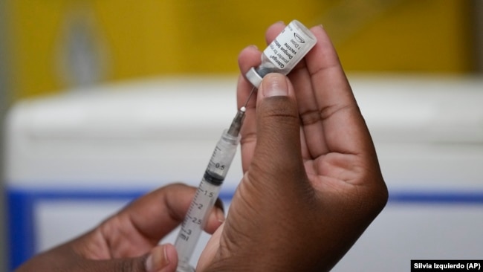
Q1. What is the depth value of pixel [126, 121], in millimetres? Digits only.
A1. 540

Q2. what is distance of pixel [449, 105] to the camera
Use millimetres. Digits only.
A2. 527

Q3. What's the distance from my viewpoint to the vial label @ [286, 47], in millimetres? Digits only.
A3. 398

